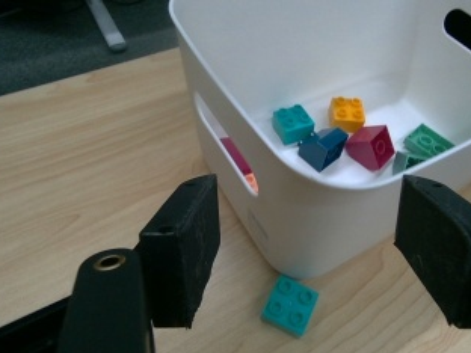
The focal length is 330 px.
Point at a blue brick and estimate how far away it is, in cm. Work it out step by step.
Position in the image: (289, 310)
Endpoints: (280, 328), (301, 285)
Size in pixels = √((301 − 280)² + (328 − 285)²) = 48 px
Actual size ≈ 3.2 cm
Distance = focal length × actual size / size in pixels = 330 × 3.2 / 48 = 22.0 cm
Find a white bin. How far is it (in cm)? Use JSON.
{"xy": [281, 53], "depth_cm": 29.2}
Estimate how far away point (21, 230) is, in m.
0.259
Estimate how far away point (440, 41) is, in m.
0.319
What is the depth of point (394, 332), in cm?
24.2
